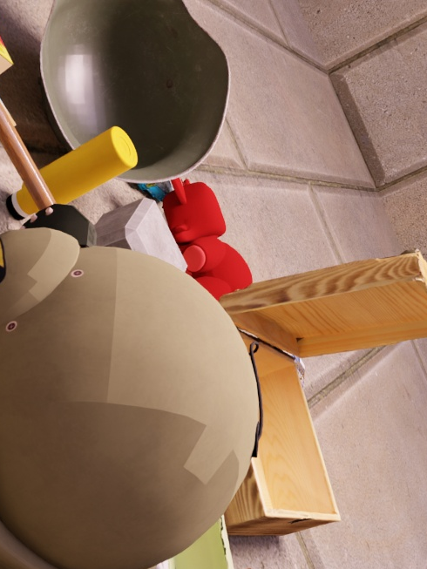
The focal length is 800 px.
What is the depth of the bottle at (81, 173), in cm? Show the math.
Endpoints: (9, 211), (133, 142)
Physical size ≈ 14.3 cm
Apparent size = √((133 − 9)² + (211 − 142)²) = 142 px
Distance from the camera = focal length × physical size ÷ apparent size = 800 × 14.3 ÷ 142 = 80.6 cm
